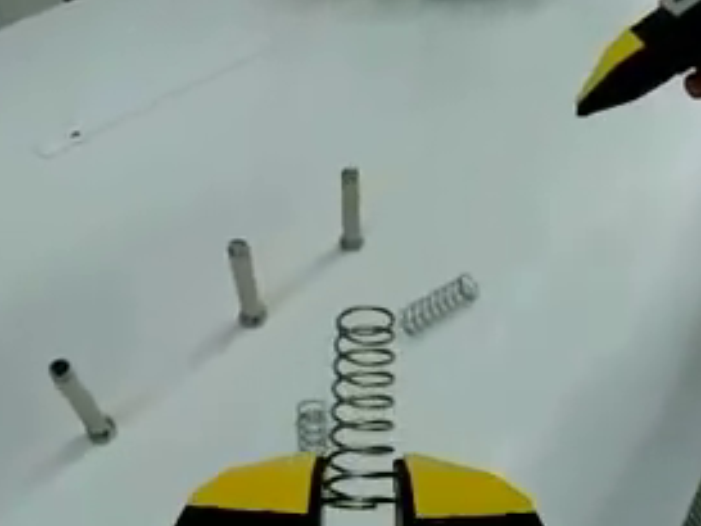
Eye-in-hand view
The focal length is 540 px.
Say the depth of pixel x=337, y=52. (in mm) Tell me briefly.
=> Roughly 603mm.
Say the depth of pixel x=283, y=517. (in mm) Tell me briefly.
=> Roughly 82mm.
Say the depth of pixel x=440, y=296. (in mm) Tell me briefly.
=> Roughly 315mm.
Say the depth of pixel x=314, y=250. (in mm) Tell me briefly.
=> Roughly 358mm.
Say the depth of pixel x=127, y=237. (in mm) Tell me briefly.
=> Roughly 372mm.
